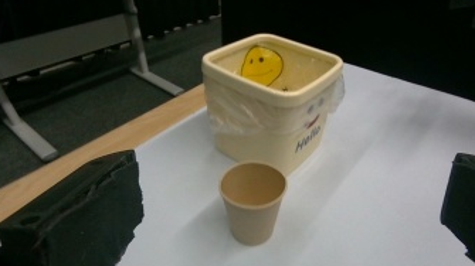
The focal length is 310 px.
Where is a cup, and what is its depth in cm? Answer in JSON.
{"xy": [253, 187], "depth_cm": 38.8}
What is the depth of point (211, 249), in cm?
36.5
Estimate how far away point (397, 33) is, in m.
1.110
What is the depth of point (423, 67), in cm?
112.6
